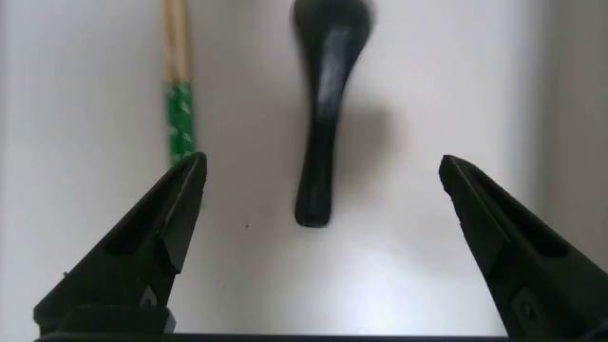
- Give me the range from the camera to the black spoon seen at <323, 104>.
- 18.5 centimeters
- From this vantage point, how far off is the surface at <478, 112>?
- 20.3 centimeters
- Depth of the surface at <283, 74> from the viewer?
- 19.4 centimeters
